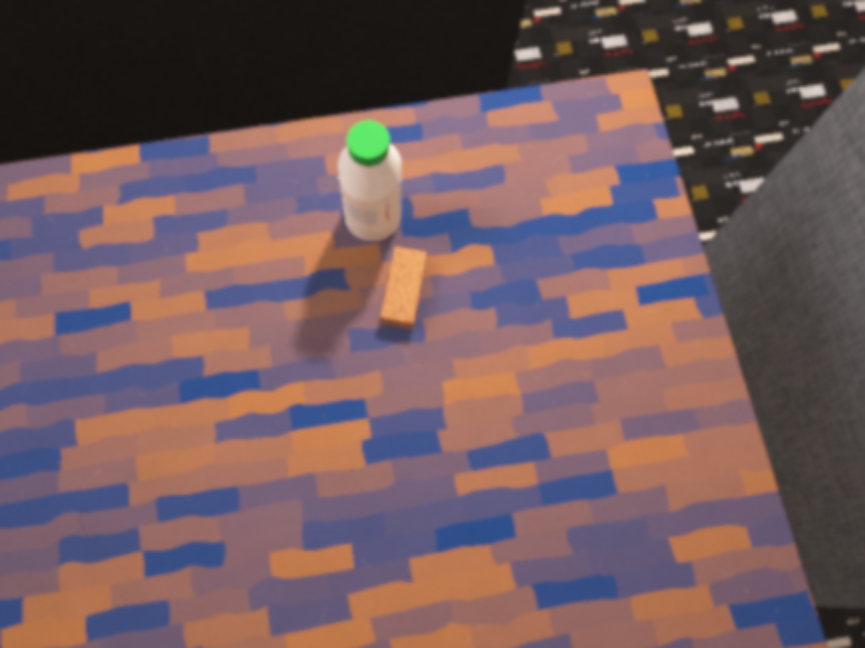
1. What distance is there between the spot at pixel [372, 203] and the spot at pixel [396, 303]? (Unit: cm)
Around 8 centimeters
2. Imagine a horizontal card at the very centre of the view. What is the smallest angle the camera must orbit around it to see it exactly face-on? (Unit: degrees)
Around 18 degrees
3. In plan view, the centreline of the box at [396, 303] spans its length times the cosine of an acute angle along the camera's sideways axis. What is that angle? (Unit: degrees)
Around 80 degrees
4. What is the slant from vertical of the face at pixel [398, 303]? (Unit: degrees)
Around 90 degrees
